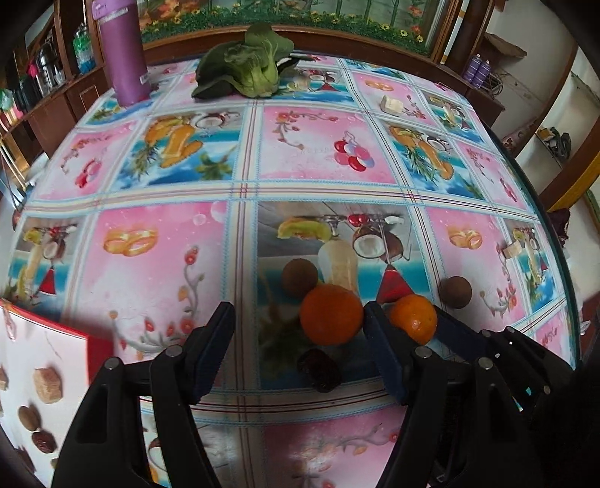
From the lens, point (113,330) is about 109mm away.
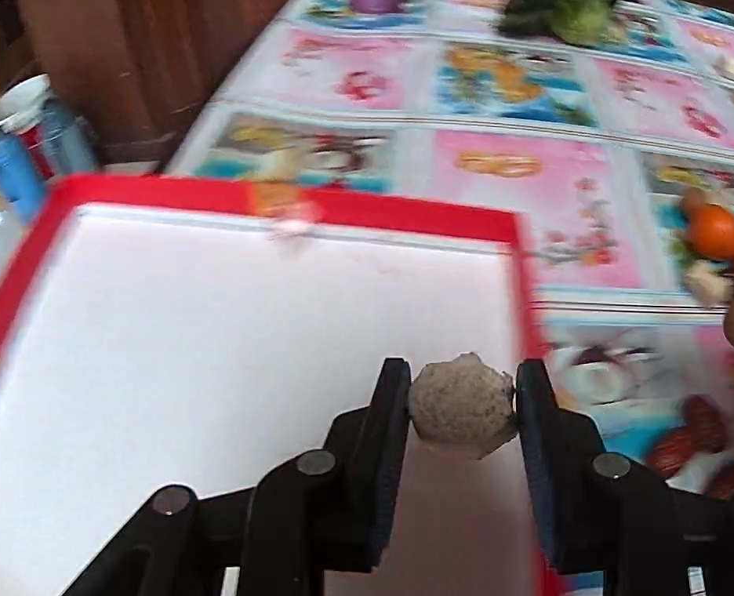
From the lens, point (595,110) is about 325mm away.
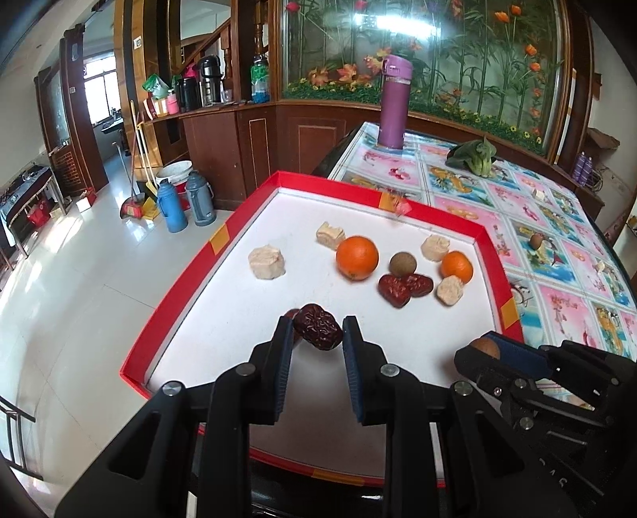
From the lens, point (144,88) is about 1046mm away.
